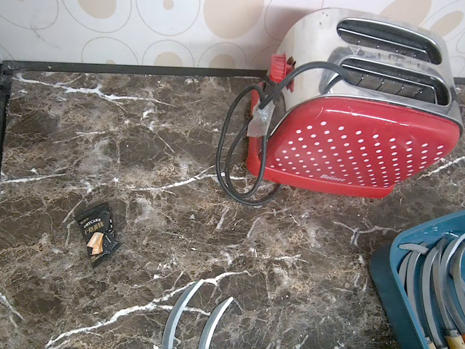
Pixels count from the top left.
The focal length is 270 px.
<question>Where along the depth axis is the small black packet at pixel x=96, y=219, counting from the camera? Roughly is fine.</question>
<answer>roughly 40 cm</answer>
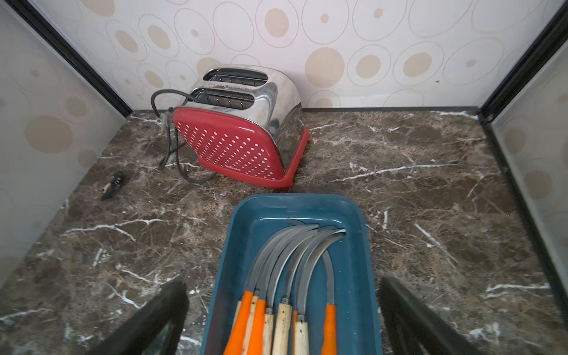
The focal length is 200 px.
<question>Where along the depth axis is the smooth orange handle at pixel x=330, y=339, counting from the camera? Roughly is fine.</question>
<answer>roughly 31 cm</answer>
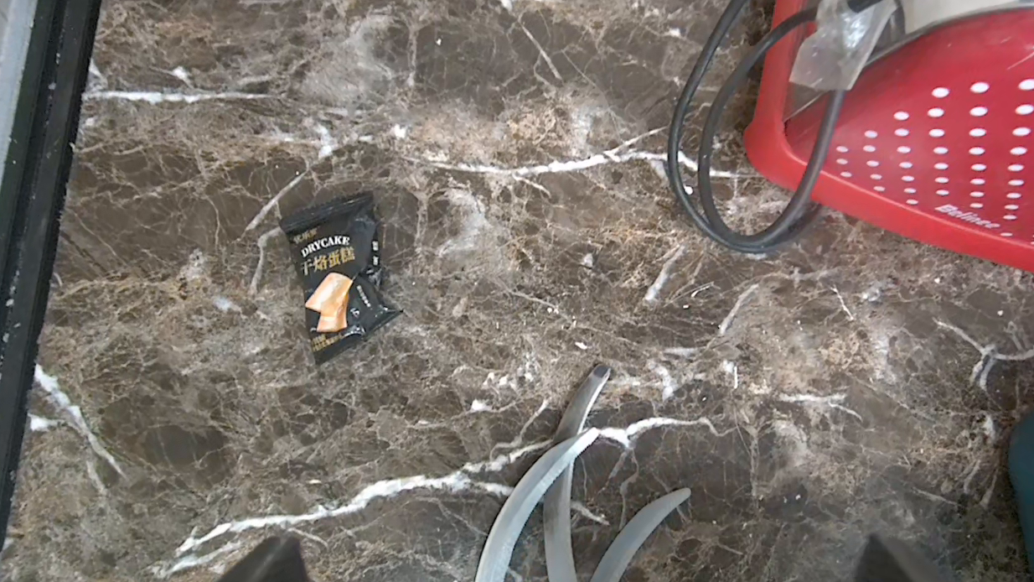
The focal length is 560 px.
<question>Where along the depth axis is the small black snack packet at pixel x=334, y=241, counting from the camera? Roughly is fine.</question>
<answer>roughly 31 cm</answer>
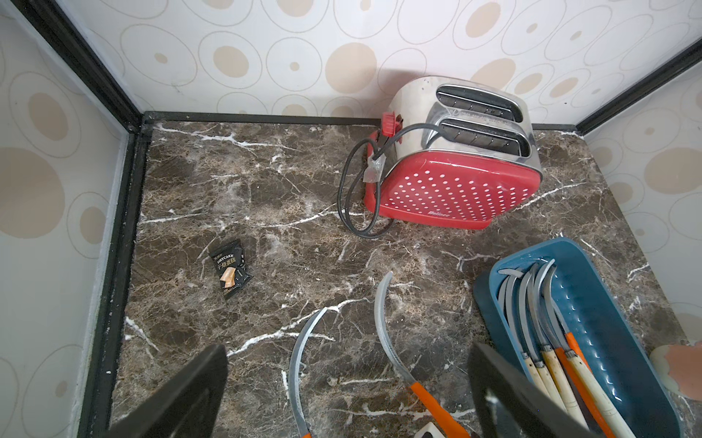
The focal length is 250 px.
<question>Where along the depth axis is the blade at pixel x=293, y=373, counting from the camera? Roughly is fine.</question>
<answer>roughly 38 cm</answer>
